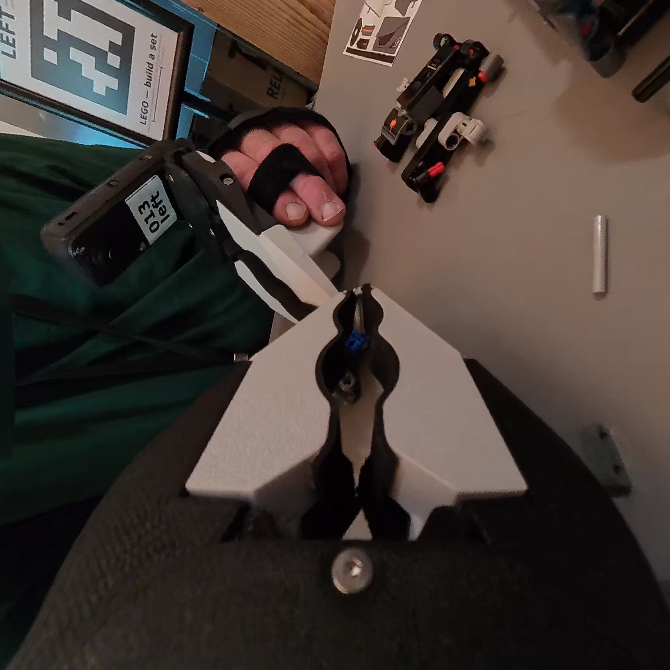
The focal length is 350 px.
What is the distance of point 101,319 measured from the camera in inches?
13.18

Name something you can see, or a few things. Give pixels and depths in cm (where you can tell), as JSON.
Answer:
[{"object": "black sub-assembly", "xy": [437, 111], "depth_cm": 17.1}, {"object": "blue pin", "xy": [355, 340]}]

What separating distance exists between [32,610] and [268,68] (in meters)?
3.25

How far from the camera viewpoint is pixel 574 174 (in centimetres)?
11.1

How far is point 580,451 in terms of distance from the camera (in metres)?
0.09

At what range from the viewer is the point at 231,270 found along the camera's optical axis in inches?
10.68

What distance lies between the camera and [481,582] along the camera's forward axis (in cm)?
4.8

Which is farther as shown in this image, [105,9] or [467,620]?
[105,9]

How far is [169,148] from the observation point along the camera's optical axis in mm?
247

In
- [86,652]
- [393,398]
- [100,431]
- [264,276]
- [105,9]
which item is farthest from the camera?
[105,9]

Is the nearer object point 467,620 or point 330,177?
point 467,620

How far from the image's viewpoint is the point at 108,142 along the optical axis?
5.451 feet

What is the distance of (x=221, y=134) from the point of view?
0.23 metres

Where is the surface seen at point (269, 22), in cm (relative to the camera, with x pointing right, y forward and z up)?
(-11.6, 63.7, 57.2)

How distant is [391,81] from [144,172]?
182mm

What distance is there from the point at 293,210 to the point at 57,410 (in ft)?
0.87

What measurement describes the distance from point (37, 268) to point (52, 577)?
251 millimetres

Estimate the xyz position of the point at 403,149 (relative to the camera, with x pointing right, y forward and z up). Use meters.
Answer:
(0.043, 0.210, 0.114)
